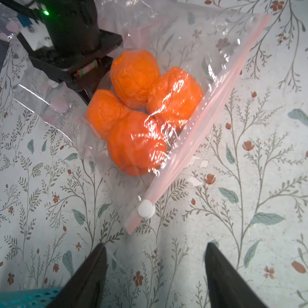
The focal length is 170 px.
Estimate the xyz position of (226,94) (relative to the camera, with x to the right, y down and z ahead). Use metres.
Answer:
(0.090, -0.070, 0.215)

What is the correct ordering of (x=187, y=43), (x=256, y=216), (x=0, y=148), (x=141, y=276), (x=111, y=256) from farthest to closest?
(x=0, y=148)
(x=187, y=43)
(x=111, y=256)
(x=141, y=276)
(x=256, y=216)

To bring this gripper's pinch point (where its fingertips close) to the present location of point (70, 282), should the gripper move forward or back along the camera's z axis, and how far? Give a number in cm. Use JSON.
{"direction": "back", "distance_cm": 2.7}

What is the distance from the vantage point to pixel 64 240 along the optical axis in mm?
265

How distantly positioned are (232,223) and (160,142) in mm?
114

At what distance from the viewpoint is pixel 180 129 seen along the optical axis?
194mm

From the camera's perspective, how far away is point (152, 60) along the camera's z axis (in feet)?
0.694

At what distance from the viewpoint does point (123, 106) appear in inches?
8.53

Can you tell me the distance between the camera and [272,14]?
22.8 cm

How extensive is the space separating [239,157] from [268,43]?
5.74 inches

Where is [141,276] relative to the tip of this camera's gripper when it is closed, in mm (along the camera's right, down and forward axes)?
(-15, 89, 116)

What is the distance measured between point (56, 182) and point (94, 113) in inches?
6.18

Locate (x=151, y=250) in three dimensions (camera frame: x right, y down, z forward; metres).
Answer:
(-0.003, 0.111, 0.214)

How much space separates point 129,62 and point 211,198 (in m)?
0.176

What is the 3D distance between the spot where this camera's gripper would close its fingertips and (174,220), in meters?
0.123

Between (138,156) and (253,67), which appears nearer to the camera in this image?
(138,156)

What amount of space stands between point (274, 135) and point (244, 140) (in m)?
0.031

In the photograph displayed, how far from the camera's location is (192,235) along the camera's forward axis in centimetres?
20.1

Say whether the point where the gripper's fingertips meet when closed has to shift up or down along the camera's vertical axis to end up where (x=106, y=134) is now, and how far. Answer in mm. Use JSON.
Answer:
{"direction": "up", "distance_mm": 73}

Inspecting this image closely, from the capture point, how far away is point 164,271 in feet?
0.666

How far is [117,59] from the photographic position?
211mm

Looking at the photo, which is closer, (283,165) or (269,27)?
(283,165)

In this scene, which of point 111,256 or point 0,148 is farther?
point 0,148

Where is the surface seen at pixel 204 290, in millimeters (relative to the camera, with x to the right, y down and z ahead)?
(54, 137, 184)

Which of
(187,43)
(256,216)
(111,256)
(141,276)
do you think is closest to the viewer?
(256,216)

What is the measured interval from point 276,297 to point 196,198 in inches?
4.32

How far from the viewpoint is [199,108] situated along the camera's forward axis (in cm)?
19.2
